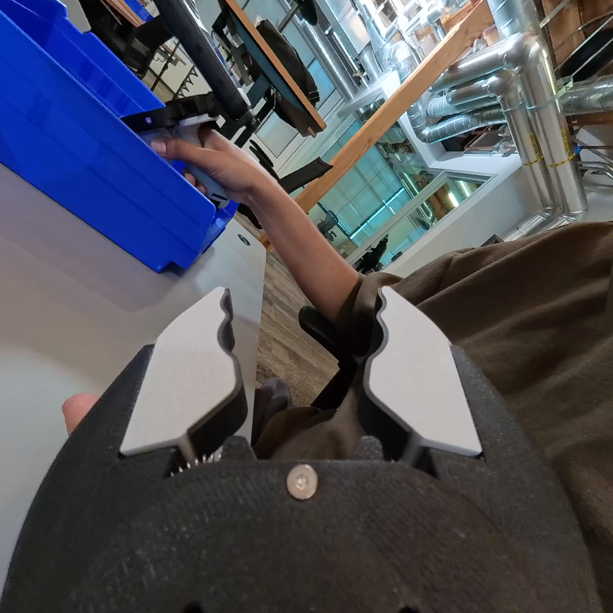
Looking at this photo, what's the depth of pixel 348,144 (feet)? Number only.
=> 8.4
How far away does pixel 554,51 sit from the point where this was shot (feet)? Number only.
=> 7.3
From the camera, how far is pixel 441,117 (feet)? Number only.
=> 11.4
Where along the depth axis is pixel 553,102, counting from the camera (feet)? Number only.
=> 6.1
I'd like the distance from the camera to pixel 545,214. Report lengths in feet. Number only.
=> 8.4
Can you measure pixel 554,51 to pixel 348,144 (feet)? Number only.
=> 6.1
